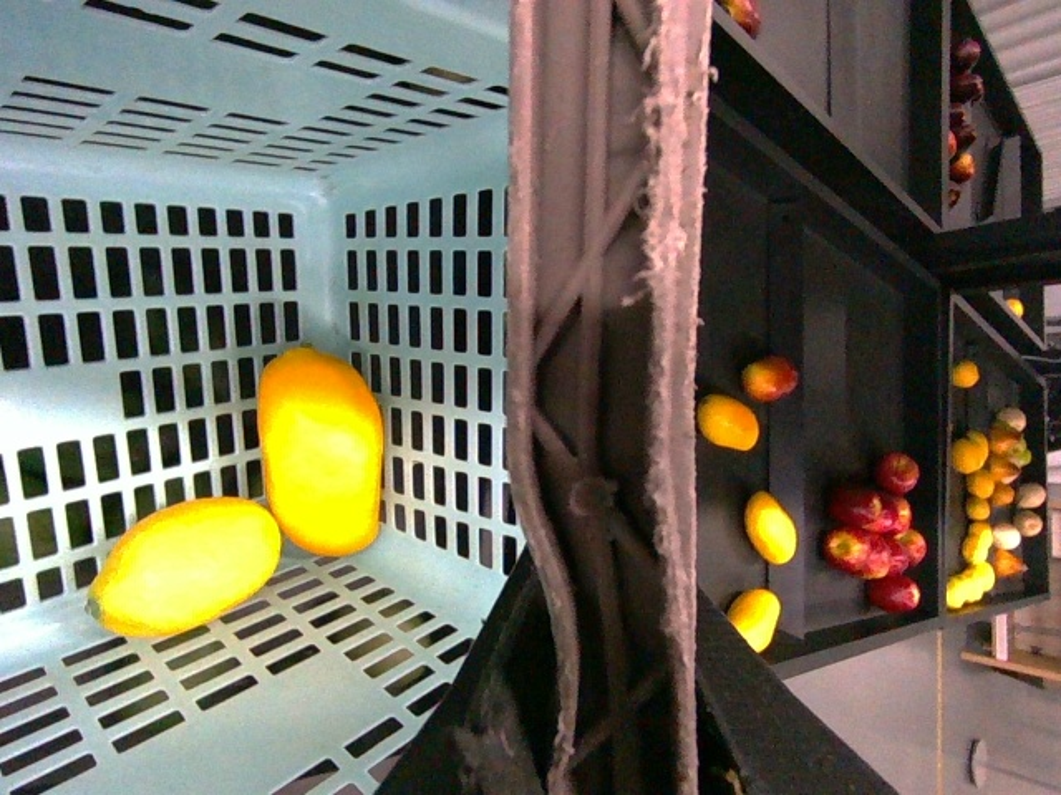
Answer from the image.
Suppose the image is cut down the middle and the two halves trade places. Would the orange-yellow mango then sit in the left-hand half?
no

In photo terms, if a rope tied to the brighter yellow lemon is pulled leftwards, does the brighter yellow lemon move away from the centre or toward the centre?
away from the centre

